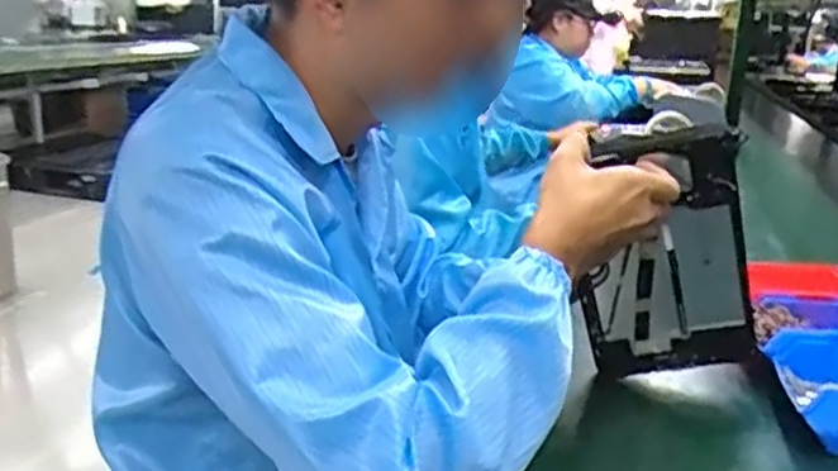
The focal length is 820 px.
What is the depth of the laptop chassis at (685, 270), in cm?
78.1
